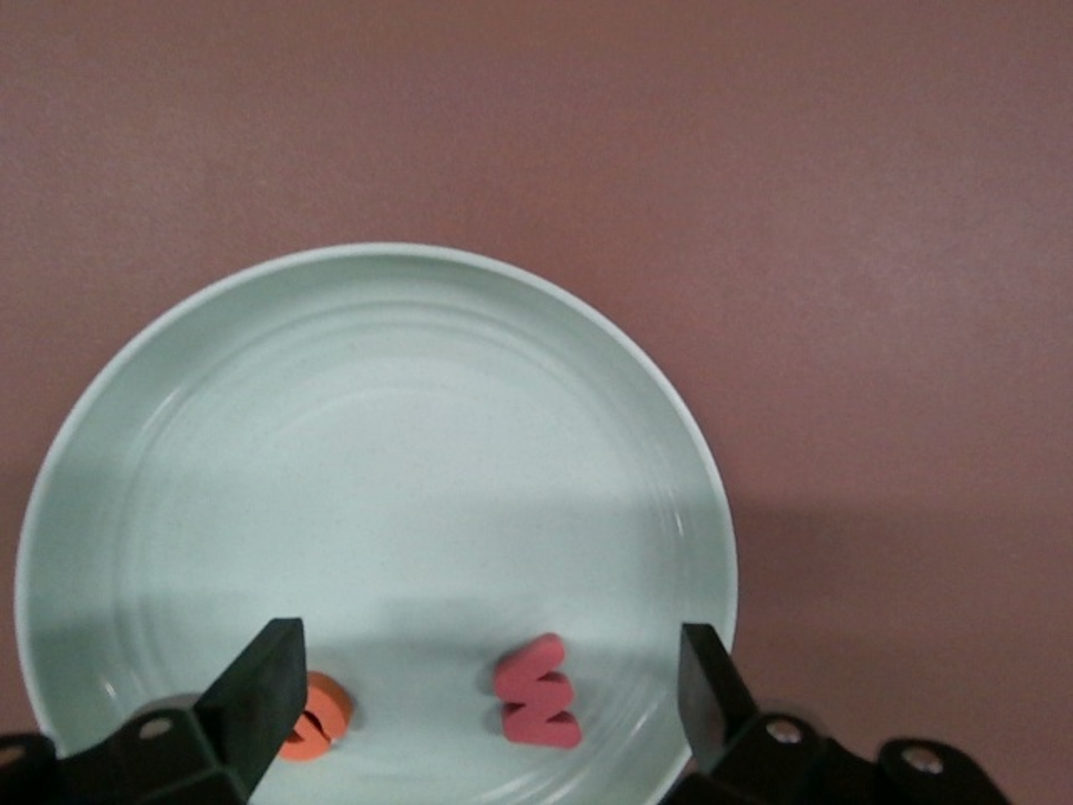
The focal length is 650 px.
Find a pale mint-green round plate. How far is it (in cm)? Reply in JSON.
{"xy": [399, 445], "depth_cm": 20.1}
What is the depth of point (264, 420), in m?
0.20
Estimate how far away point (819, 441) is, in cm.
21.6
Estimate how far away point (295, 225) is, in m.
0.20
